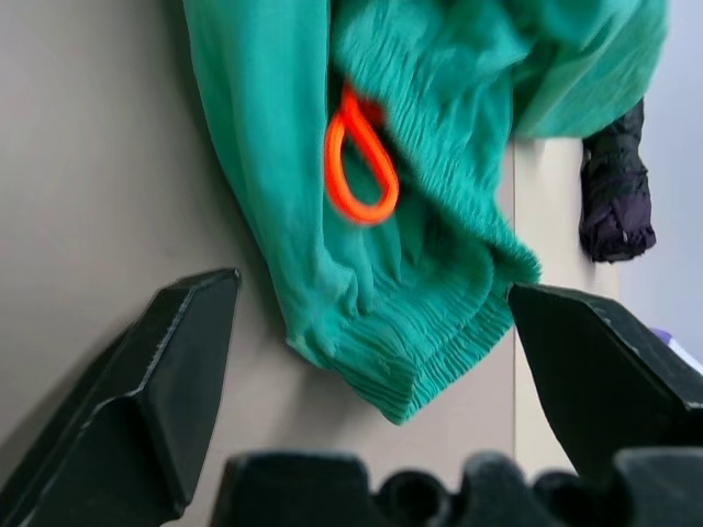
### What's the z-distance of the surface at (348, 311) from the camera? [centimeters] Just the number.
12

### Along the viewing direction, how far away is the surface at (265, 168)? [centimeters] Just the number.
9

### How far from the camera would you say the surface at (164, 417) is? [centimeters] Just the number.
6

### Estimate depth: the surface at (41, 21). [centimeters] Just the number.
8

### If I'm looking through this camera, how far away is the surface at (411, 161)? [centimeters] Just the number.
12

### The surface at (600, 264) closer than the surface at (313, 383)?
No

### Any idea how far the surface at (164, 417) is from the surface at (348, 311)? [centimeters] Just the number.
7

